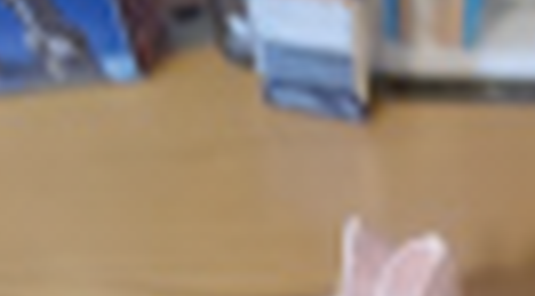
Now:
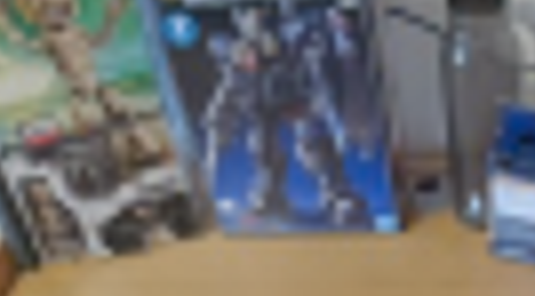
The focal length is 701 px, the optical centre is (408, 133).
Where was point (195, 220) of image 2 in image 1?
out of view
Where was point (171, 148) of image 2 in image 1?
out of view
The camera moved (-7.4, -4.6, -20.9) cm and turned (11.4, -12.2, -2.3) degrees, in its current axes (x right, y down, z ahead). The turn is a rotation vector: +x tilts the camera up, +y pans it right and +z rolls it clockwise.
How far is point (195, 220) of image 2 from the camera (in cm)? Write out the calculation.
Match in image 1: out of view, so can't triangulate
Estimated depth ≈ 71.2 cm
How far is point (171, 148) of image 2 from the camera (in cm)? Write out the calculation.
Match in image 1: out of view, so can't triangulate
Estimated depth ≈ 67.2 cm
